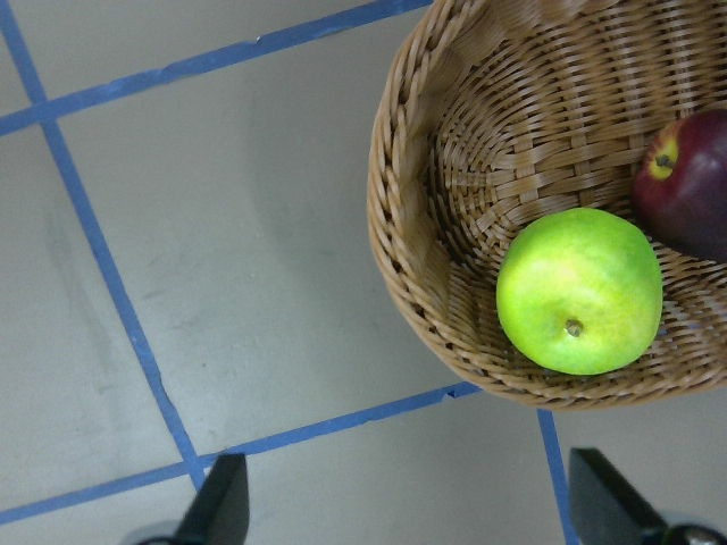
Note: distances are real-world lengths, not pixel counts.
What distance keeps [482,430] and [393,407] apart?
2.50 inches

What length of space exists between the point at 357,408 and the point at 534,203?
0.565ft

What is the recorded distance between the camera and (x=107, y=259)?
320 millimetres

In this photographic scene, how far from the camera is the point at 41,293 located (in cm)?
32.3

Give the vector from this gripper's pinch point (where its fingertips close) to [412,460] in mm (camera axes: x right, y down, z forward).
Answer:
(20, 71, 202)

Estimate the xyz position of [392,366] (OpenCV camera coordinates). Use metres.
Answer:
(0.017, 0.061, 0.344)

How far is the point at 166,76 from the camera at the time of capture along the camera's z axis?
298 millimetres

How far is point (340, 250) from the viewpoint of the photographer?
0.325 m

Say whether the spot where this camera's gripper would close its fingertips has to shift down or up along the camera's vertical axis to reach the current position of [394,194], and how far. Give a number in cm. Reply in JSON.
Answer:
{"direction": "up", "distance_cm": 9.5}

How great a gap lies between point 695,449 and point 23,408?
0.455 m

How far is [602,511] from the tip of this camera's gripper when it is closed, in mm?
57

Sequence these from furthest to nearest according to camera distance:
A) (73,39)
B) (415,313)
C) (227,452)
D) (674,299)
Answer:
(227,452)
(674,299)
(73,39)
(415,313)

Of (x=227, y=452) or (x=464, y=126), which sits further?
(x=227, y=452)

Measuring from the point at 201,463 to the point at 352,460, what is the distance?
102mm

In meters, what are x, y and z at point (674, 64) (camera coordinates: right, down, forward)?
(0.177, -0.120, 0.302)

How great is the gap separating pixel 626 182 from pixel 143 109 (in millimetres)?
286

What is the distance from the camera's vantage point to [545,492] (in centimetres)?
37.3

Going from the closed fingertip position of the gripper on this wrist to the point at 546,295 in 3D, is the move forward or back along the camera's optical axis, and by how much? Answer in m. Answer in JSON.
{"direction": "forward", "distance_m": 0.098}

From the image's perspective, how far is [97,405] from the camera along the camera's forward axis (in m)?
0.342

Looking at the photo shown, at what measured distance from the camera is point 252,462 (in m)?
0.357

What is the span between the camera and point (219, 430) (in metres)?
0.350

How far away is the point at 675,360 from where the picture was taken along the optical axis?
29.4 cm

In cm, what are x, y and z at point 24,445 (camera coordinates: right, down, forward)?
(-22.5, 11.4, 34.6)

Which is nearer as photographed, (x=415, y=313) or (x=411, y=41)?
(x=411, y=41)

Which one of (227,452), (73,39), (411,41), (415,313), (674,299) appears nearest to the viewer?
(411,41)

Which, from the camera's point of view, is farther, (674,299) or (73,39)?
(674,299)

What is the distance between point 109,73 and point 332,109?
4.97 inches
